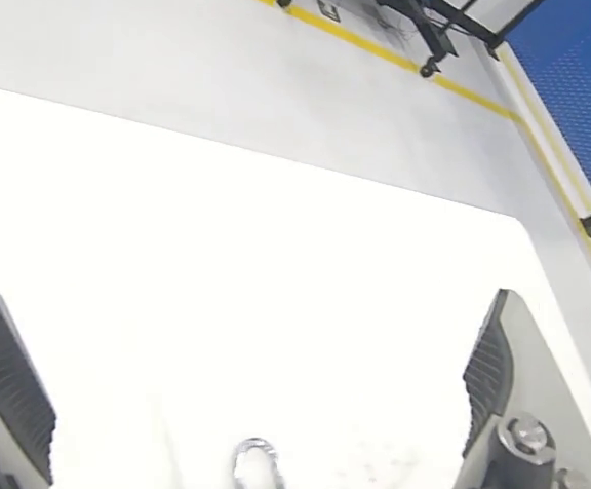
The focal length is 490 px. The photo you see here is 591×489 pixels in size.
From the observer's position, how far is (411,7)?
2.596 metres

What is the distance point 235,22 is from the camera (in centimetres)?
185.6

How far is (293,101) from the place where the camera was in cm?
184.3

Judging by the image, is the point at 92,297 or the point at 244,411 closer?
the point at 92,297

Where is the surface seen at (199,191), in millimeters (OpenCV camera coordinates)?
(-80, -44, 407)

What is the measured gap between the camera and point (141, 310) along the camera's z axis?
32.6 cm

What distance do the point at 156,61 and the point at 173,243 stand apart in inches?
51.60

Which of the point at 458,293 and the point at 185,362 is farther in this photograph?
the point at 458,293

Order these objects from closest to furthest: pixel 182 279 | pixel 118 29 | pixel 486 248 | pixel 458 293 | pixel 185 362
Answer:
1. pixel 185 362
2. pixel 182 279
3. pixel 458 293
4. pixel 486 248
5. pixel 118 29

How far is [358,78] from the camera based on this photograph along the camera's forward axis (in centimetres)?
223.2

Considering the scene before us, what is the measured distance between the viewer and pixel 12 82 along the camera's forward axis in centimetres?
115.2

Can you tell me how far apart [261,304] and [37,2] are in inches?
53.61

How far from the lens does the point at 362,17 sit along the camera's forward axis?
2555 mm

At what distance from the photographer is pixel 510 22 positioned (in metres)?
3.572

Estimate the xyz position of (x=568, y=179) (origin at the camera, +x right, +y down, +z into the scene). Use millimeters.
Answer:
(1693, -402, 3152)

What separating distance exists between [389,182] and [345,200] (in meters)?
1.506

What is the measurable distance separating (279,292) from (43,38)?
123.9cm

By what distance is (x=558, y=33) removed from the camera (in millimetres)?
3290

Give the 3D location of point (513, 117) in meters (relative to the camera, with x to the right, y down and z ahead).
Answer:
(1.382, -0.802, 3.236)

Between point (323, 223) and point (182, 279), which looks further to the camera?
point (323, 223)

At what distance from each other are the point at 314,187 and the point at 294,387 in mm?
212

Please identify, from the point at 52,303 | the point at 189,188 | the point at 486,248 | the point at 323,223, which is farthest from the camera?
the point at 486,248

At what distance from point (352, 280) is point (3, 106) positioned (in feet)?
1.061
